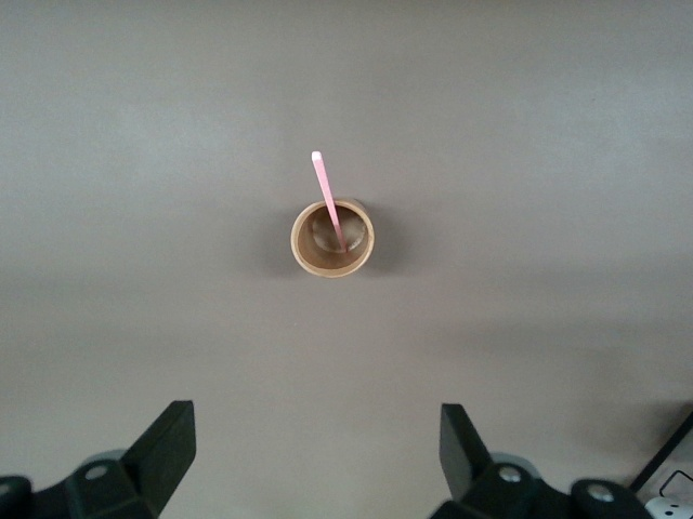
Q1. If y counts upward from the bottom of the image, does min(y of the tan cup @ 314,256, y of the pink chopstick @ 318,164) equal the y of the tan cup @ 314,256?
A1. Yes

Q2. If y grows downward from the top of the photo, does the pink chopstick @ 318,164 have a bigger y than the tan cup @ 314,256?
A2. No

